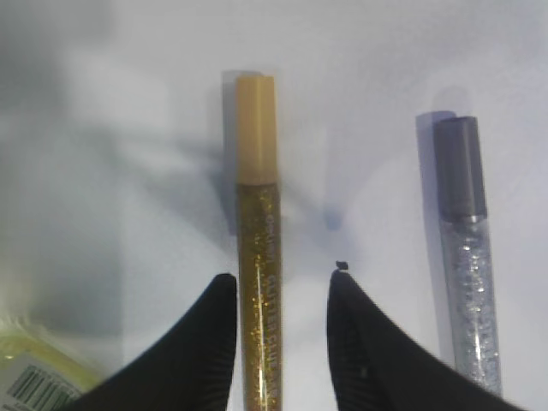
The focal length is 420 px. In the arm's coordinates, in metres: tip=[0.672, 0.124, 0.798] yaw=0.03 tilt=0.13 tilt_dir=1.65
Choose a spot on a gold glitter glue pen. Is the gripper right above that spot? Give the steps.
Gold glitter glue pen: pixel (255, 98)
Spot straight below the gripper: (282, 277)
Error right in the image ≈ -0.008 m
Error up in the image ≈ 0.056 m
Image right, in the arm's axes = (cos(yaw), sin(yaw)) = (cos(0.03), sin(0.03)) = (1.000, 0.030)
Image up, in the arm's axes = (-sin(yaw), cos(yaw)) = (-0.030, 1.000)
Move = error right × image right + error up × image up = -0.008 × (1.000, 0.030) + 0.056 × (-0.030, 1.000) = (-0.010, 0.056) m
Target = tip + move = (0.672, 0.124) + (-0.010, 0.056) = (0.662, 0.180) m
Distance to move = √((-0.010)² + 0.056²) = 0.057 m
Lined up (within 0.02 m)? 0.057 ≥ 0.02, so no
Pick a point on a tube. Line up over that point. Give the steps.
Tube: pixel (461, 193)
Spot straight below the gripper: (282, 277)
Error right in the image ≈ 0.057 m
Error up in the image ≈ 0.028 m
Image right, in the arm's axes = (cos(yaw), sin(yaw)) = (cos(0.03), sin(0.03)) = (1.000, 0.030)
Image up, in the arm's axes = (-sin(yaw), cos(yaw)) = (-0.030, 1.000)
Move = error right × image right + error up × image up = 0.057 × (1.000, 0.030) + 0.028 × (-0.030, 1.000) = (0.056, 0.030) m
Target = tip + move = (0.672, 0.124) + (0.056, 0.030) = (0.728, 0.154) m
Distance to move = √(0.056² + 0.030²) = 0.064 m
Lined up before moving (within 0.02 m)? 0.064 ≥ 0.02, so no
